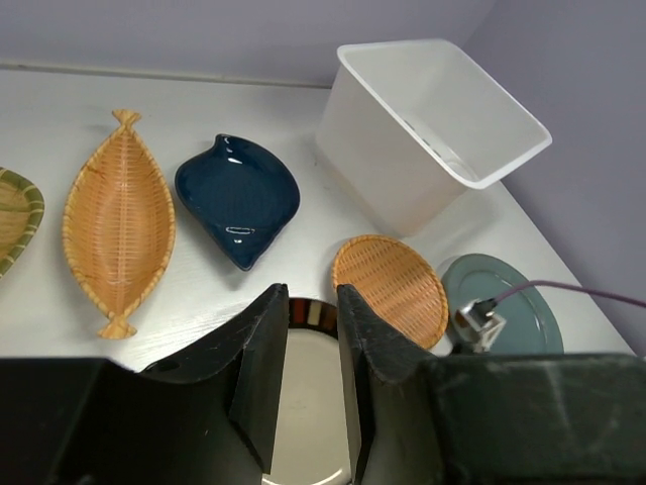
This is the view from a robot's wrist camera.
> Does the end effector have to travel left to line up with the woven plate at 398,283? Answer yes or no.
No.
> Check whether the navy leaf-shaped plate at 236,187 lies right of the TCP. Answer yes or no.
No.
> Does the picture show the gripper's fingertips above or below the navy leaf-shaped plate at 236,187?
Below.
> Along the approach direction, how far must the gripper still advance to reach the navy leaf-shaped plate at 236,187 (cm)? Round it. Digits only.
31
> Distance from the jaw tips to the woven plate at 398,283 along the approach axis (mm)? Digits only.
229
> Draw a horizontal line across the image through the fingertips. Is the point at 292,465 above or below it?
Below.
